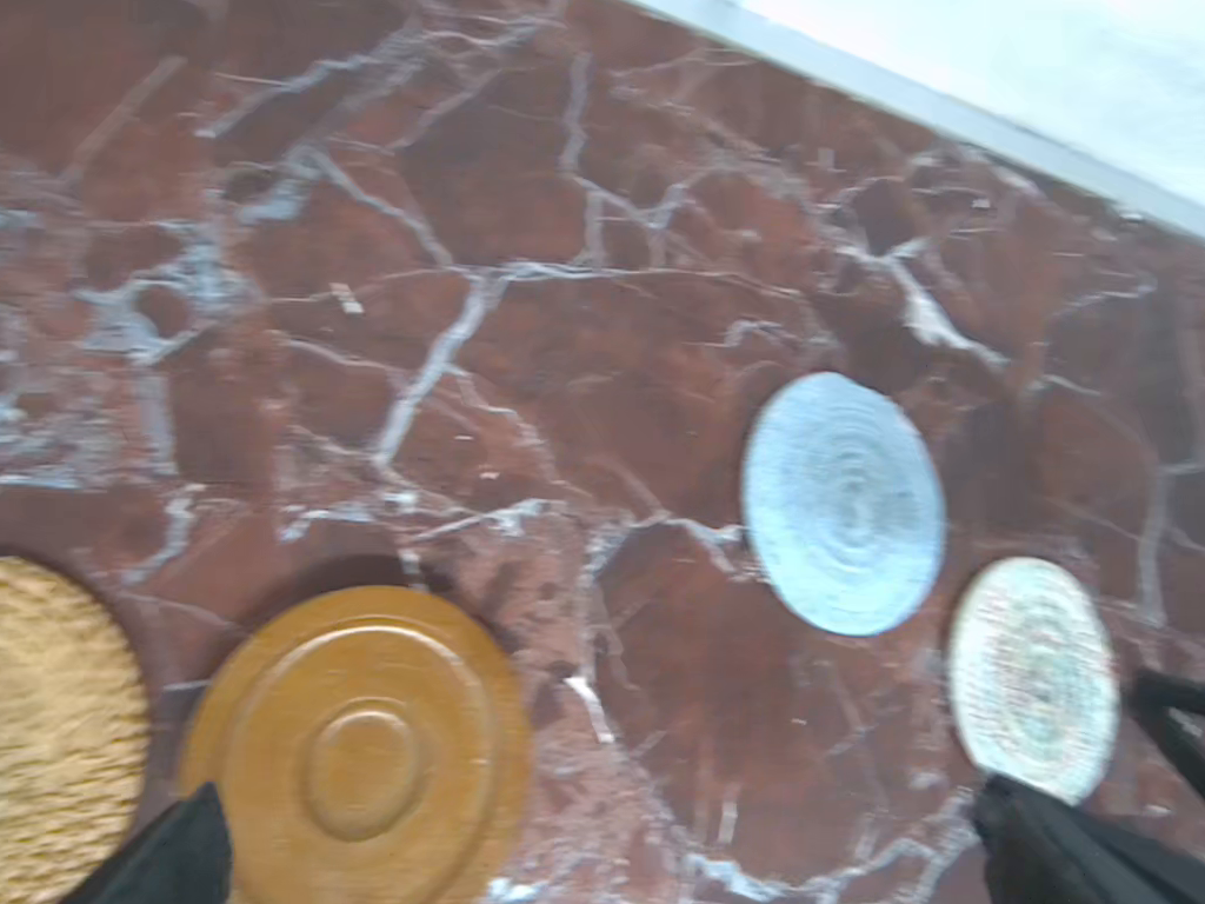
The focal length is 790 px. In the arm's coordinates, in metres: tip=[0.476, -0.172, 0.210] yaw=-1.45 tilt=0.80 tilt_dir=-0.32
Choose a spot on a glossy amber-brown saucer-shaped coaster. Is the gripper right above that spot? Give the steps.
Glossy amber-brown saucer-shaped coaster: pixel (355, 736)
Going straight down, the gripper lands at: (368, 690)
Error right in the image ≈ -0.004 m
Error up in the image ≈ -0.014 m
Image right, in the arm's axes = (cos(yaw), sin(yaw)) = (cos(-1.45), sin(-1.45)) = (0.121, -0.993)
Image up, in the arm's axes = (-sin(yaw), cos(yaw)) = (0.993, 0.121)
Move = error right × image right + error up × image up = -0.004 × (0.121, -0.993) + (-0.014) × (0.993, 0.121) = (-0.014, 0.002) m
Target = tip + move = (0.476, -0.172) + (-0.014, 0.002) = (0.462, -0.170) m
Distance to move = √((-0.014)² + 0.002²) = 0.014 m
Lined up (within 0.02 m)? 0.014 < 0.02, so yes
